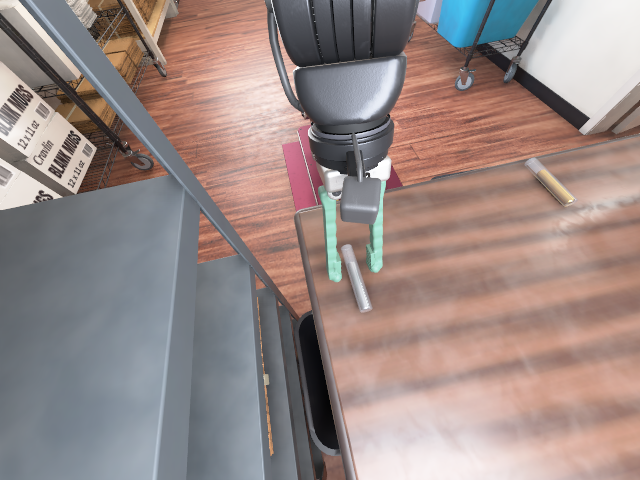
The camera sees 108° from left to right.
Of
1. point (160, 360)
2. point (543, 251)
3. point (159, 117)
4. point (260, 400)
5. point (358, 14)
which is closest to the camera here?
point (358, 14)

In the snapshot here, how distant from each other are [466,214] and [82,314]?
480 mm

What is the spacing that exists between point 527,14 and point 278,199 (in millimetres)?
2028

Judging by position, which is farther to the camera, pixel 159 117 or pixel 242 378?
pixel 159 117

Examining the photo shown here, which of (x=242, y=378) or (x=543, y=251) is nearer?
(x=242, y=378)

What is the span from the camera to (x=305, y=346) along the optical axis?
2.208 ft

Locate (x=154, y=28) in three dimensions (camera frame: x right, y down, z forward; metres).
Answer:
(-1.634, -2.088, 2.289)

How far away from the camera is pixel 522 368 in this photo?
0.274 m

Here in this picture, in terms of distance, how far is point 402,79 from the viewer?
15.0 cm

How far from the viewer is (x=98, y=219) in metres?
0.219

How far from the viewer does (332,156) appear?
0.175 metres

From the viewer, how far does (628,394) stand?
0.255 m

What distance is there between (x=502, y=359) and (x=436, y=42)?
289.1 centimetres

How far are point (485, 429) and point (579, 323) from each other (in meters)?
0.184

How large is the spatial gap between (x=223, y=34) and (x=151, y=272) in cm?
353.4

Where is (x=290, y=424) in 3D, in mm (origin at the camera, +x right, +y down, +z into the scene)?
(-55, 343, 430)

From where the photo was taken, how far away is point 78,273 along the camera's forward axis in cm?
19.1

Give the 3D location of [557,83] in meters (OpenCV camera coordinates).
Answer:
(1.570, -1.035, 1.533)

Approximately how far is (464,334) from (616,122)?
2258mm

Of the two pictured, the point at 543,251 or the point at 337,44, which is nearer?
the point at 337,44

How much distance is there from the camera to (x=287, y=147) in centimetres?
128.5

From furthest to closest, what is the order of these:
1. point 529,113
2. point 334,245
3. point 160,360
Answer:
point 529,113 → point 334,245 → point 160,360

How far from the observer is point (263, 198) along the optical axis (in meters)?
1.385
